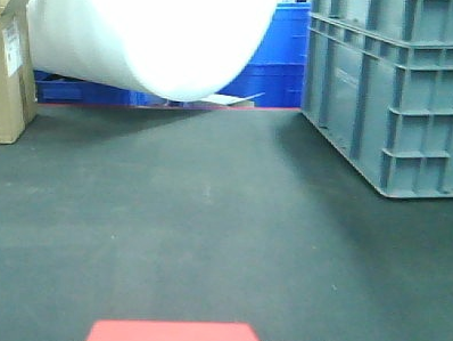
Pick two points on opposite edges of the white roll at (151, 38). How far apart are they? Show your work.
Physical size ≈ 56.2 cm
Opposite edges: (29, 38), (262, 38)
Size in the image = 262 - 29 = 233 px
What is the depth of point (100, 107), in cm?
143.3
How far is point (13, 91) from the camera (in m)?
1.17
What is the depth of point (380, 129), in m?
0.89
